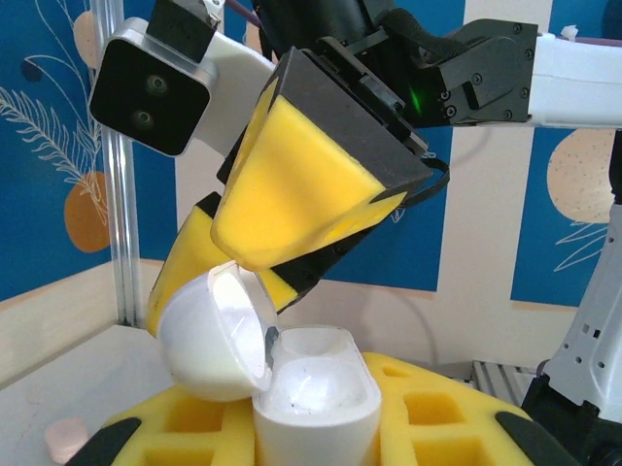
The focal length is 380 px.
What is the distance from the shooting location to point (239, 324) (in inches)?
2.39

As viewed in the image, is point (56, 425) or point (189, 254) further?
point (56, 425)

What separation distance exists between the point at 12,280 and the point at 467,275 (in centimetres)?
75.8

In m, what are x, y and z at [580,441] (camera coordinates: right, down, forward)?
(0.234, 0.181, 0.329)

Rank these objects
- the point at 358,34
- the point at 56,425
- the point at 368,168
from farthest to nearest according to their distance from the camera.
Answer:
1. the point at 56,425
2. the point at 358,34
3. the point at 368,168

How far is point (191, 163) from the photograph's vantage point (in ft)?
2.511

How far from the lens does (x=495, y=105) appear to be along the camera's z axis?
8.80 inches

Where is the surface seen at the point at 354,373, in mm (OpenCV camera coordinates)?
(7, 23, 62)

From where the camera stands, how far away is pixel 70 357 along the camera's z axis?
67.0 cm

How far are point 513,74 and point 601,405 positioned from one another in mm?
294

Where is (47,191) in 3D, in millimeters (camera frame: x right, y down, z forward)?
(-457, -70, 654)

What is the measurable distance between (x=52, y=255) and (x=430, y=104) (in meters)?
0.704

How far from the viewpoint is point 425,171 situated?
117mm

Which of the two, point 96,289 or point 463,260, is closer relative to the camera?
point 463,260

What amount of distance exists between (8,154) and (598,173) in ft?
3.017

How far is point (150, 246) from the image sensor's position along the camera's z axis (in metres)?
0.829

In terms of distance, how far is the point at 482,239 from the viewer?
0.656 meters

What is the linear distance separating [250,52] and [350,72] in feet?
0.156

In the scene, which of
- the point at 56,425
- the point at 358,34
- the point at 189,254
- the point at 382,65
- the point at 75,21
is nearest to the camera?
the point at 189,254

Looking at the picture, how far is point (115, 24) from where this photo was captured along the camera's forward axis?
728 mm

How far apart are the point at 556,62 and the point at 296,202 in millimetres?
239

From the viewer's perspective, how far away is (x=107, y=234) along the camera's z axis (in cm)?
80.0

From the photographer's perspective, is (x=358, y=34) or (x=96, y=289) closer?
(x=358, y=34)
